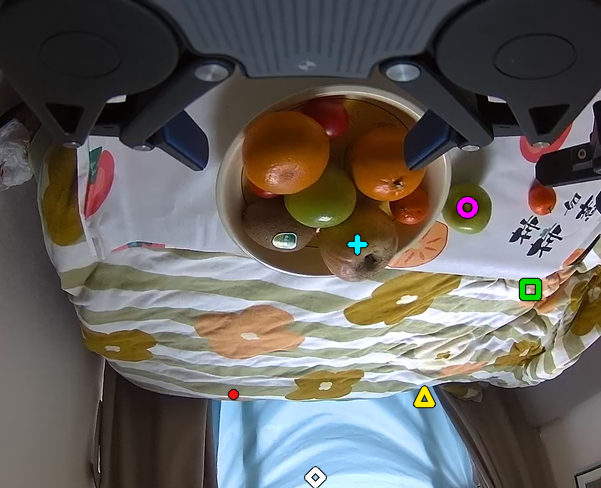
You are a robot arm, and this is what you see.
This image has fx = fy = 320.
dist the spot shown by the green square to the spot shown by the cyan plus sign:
94.0 cm
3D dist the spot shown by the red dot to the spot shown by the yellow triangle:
110.9 cm
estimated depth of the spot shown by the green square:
86.8 cm
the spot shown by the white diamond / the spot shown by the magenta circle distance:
146.6 cm
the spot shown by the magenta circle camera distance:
28.3 cm
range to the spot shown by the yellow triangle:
158.9 cm
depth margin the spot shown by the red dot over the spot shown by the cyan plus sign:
81.3 cm
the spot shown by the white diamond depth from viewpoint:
122.8 cm
